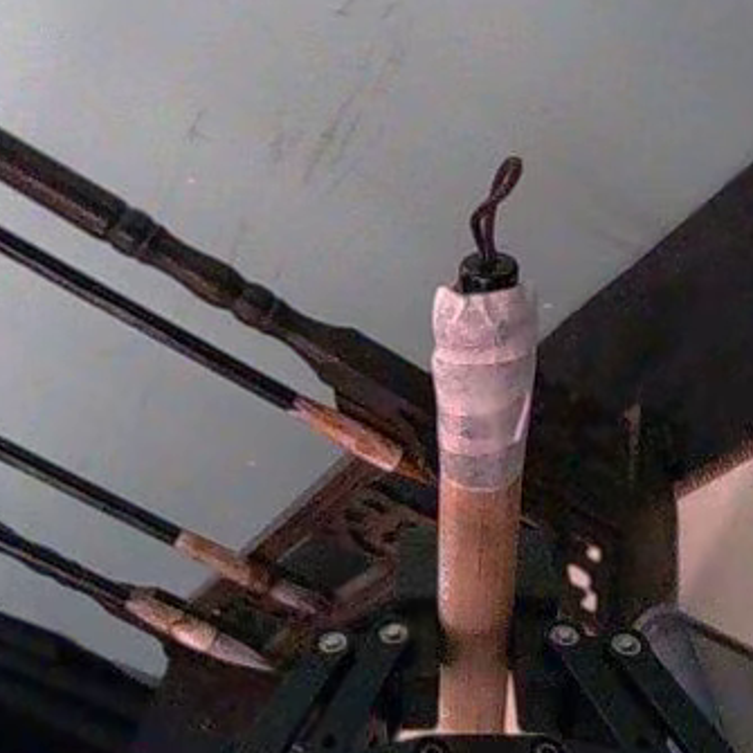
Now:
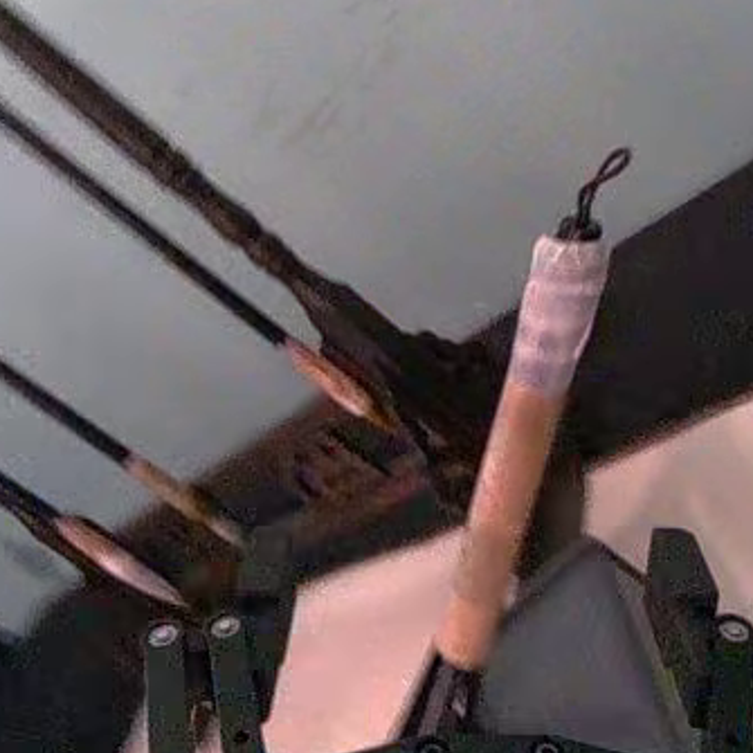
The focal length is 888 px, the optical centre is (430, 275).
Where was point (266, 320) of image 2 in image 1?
[271, 382]
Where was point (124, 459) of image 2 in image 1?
[174, 539]
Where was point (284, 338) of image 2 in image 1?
[293, 399]
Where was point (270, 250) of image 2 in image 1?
[258, 305]
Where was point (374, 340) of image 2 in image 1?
[390, 387]
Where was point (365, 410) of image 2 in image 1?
[395, 464]
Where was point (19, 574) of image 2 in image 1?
hidden
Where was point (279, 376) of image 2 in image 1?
hidden
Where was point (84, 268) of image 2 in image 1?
hidden
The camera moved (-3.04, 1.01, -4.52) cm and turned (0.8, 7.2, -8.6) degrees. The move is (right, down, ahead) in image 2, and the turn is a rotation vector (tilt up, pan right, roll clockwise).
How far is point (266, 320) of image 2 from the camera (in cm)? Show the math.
Same point in image 1: (271, 382)
Lens distortion: small
Without the rotation = (271, 382) rotated by (-0.8, -7.2, 8.6) degrees = (137, 364)
Shift in x = 137 - 266 = -129 px
Pixels from centre = 137 - 430 = -293 px
Depth = (focal length · move right - pixels from centre · move ahead) / shift = (888 · (-3.04) - (-293) · (-4.52)) / (-129) = (-2699.52 - 1324.36) / (-129) = -4023.88 / (-129) = 31.2 cm
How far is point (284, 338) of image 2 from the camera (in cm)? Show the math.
Same point in image 1: (293, 399)
Lens distortion: small
Without the rotation = (293, 399) rotated by (-0.8, -7.2, 8.6) degrees = (157, 384)
Shift in x = 157 - 284 = -127 px
Pixels from centre = 157 - 430 = -273 px
Depth = (focal length · move right - pixels from centre · move ahead) / shift = (888 · (-3.04) - (-273) · (-4.52)) / (-127) = (-2699.52 - 1233.96) / (-127) = -3933.48 / (-127) = 31.0 cm
